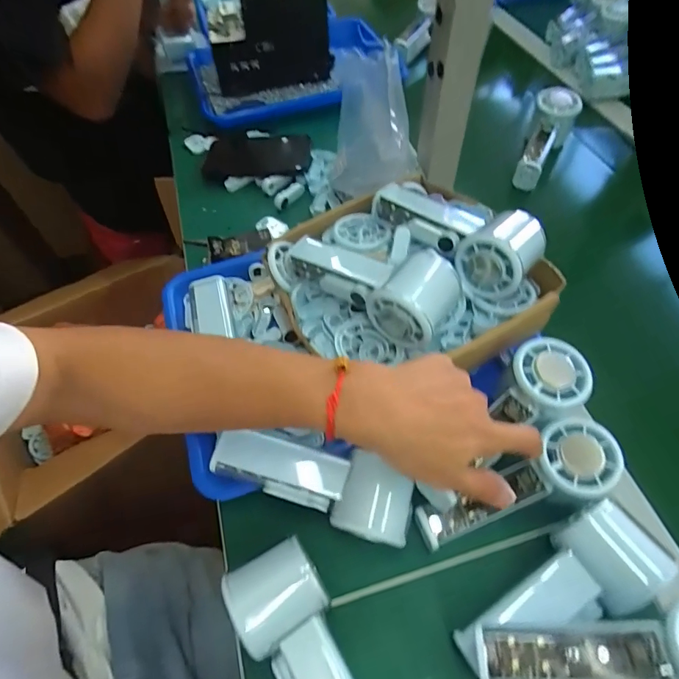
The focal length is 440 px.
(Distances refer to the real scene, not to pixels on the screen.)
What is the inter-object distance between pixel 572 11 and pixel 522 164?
1.281ft

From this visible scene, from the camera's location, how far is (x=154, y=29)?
2.468 ft

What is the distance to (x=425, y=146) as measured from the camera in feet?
1.570

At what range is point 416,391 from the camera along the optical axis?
0.850ft

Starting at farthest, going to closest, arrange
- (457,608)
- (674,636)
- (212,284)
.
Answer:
(212,284)
(457,608)
(674,636)

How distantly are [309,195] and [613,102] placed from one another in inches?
18.65

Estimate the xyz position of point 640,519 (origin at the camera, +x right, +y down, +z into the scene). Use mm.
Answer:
(212, 127, 309)

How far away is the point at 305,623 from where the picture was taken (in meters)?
0.288

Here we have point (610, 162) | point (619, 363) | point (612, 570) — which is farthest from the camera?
point (619, 363)

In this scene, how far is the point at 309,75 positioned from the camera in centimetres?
70.4

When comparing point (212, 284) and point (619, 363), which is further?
point (619, 363)

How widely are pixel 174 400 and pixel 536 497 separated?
264 millimetres

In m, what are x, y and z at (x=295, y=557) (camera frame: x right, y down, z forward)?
(-0.031, 0.152, 0.305)

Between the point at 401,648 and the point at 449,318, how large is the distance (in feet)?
0.809

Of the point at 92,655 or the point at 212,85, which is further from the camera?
the point at 212,85

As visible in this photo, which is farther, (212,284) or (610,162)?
(610,162)

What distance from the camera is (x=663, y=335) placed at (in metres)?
0.736

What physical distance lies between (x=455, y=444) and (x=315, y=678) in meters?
0.174

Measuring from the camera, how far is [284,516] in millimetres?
360

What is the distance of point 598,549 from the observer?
29.7cm

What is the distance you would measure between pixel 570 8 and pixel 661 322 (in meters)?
0.535

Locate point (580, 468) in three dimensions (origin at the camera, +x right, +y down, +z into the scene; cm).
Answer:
(17.2, 9.2, 31.4)

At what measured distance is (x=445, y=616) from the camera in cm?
32.3
